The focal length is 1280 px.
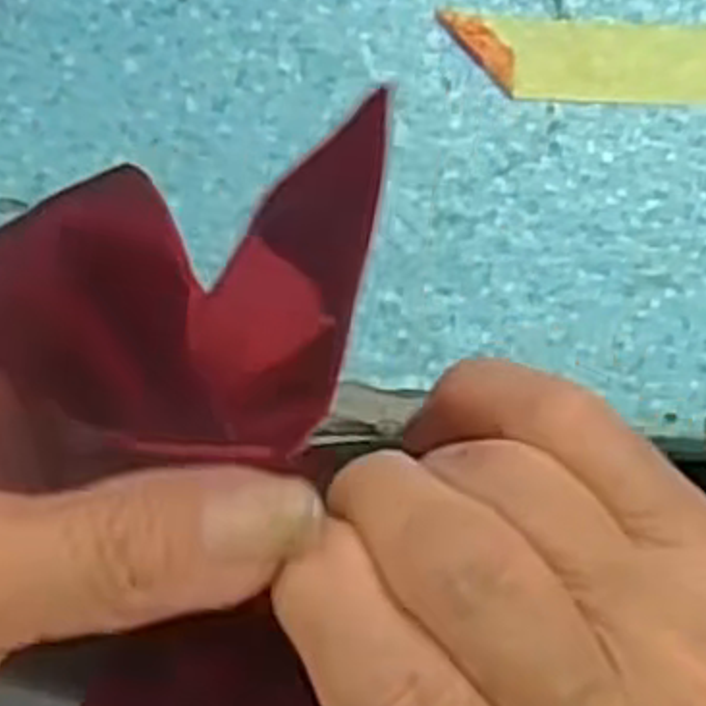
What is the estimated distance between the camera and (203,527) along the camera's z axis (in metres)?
0.19

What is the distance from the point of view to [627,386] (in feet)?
0.91

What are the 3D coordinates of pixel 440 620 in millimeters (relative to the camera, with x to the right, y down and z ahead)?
(12, 37, 175)

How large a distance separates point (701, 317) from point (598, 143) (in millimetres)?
44

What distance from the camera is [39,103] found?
0.888ft

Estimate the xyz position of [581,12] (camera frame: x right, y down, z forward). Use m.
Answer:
(0.050, -0.074, 0.285)

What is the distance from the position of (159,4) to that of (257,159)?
0.124 feet

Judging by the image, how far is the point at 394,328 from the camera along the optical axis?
273 millimetres

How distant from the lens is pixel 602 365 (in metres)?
0.28

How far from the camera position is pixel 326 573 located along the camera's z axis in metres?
0.18

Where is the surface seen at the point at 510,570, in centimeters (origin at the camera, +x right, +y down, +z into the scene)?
(2.2, 3.0, 17.6)

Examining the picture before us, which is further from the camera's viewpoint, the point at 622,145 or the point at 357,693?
the point at 622,145

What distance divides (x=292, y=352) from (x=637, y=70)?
0.14 metres

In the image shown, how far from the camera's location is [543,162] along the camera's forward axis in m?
0.28

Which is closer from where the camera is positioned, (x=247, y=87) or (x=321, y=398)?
(x=321, y=398)

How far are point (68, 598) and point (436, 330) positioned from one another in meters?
0.12

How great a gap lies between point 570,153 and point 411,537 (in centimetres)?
12.9

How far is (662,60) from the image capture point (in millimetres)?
287

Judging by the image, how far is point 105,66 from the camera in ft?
0.89

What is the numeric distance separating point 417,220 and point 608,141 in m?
0.05

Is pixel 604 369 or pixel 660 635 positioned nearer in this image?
pixel 660 635
